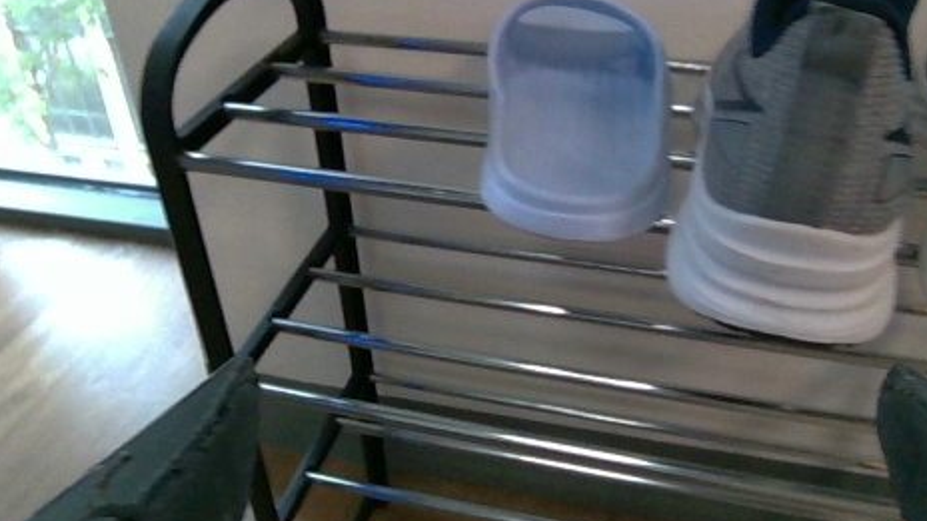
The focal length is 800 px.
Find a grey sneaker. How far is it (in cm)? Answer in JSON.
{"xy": [790, 222], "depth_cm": 25.4}
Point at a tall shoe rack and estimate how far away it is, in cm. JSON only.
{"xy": [416, 378], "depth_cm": 76.5}
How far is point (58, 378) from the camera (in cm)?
104.9
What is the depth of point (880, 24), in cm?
23.0
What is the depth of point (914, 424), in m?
0.091
